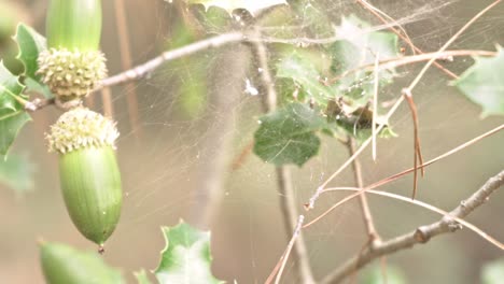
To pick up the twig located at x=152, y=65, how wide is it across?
0.1 inches
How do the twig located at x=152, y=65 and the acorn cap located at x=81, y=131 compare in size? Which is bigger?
the twig
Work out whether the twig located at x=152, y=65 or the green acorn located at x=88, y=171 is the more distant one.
the twig
